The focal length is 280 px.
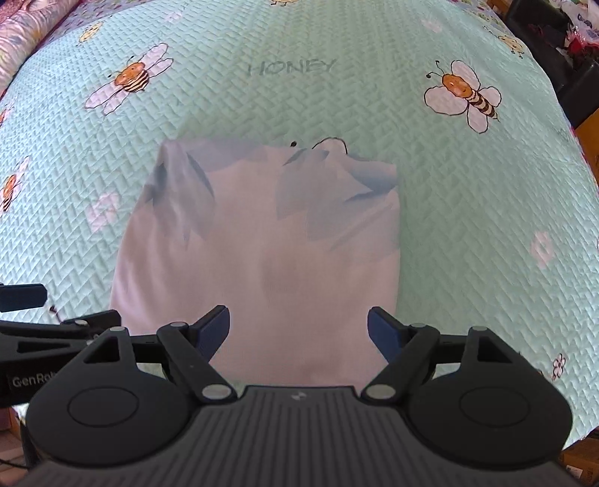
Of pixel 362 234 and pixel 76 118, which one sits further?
pixel 76 118

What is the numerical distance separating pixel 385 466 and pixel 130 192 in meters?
0.36

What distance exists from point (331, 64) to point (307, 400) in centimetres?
44.3

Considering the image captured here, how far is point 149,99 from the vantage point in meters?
0.35

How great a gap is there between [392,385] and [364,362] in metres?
0.19

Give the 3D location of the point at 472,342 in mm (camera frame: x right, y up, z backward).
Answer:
(58, -33, -77)

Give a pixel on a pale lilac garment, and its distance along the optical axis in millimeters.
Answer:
(261, 255), 259 millimeters

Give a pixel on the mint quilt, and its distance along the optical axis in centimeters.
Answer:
[467,209], 29.6 centimeters

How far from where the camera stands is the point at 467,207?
29.6cm

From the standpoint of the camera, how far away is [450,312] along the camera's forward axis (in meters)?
0.26

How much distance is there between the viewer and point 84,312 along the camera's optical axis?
0.26 meters

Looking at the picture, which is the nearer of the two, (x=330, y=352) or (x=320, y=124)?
(x=330, y=352)

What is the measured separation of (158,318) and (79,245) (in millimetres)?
172

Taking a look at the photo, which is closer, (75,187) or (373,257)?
(373,257)

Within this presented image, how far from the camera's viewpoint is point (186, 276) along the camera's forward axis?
0.25 meters

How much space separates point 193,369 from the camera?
6.8cm

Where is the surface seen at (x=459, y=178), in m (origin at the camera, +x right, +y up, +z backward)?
(0.201, 0.085, -0.308)

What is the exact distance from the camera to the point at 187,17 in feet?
1.41

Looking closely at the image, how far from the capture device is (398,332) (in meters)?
0.10
